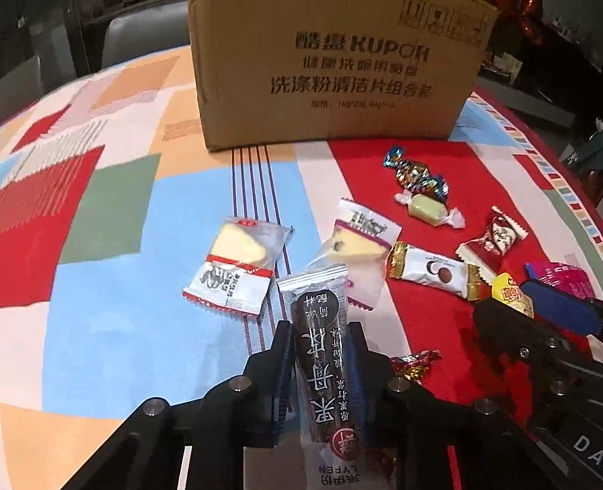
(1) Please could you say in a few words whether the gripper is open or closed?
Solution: Partly open, jaws apart.
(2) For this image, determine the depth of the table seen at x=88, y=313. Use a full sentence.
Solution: The distance between the lens and the table seen at x=88, y=313 is 0.134 m.
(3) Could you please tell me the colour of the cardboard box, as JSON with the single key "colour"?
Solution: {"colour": "brown"}
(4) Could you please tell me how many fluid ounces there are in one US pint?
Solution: There are 16 US fluid ounces in one US pint.
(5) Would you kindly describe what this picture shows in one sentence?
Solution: A black gripper reaches over a table with a colourful patchwork cover, where wrapped sweets and snacks lie in front of a cardboard box with Chinese printing.
